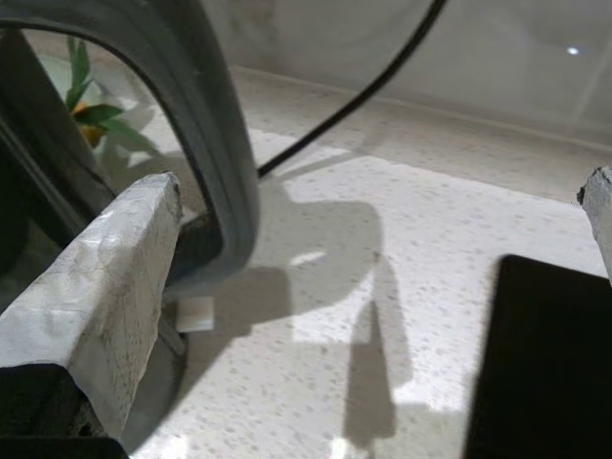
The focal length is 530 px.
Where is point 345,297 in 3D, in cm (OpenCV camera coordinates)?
(2.6, 4.3, 34.1)

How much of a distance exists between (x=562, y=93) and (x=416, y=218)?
0.124m

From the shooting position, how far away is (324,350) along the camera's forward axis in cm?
32.2

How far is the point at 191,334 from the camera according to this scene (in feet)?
1.090

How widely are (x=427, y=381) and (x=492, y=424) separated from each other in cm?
4.2

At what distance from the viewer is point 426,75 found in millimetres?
307

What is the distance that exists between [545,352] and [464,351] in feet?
0.158

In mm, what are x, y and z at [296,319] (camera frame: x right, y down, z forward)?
(-5, 56, 334)

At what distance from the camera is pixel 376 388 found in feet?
1.006

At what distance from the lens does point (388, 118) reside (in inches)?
13.41

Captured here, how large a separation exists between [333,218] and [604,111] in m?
0.182

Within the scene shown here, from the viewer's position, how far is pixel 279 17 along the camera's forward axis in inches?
11.90

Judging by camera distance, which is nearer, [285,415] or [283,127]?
[285,415]

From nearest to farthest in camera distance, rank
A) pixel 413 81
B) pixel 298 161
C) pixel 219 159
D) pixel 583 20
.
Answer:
pixel 219 159 → pixel 583 20 → pixel 413 81 → pixel 298 161

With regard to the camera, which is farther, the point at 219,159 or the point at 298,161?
the point at 298,161

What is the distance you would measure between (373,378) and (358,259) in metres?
0.081

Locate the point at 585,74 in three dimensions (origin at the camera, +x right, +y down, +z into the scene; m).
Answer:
(0.152, -0.084, 0.278)

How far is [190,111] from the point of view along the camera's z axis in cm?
14.6

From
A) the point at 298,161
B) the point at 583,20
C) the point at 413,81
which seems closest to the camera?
the point at 583,20

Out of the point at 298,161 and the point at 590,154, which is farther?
the point at 298,161

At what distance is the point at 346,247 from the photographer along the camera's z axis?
0.361 m

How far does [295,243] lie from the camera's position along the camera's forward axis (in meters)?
0.364

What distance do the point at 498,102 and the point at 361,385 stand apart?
0.185 m
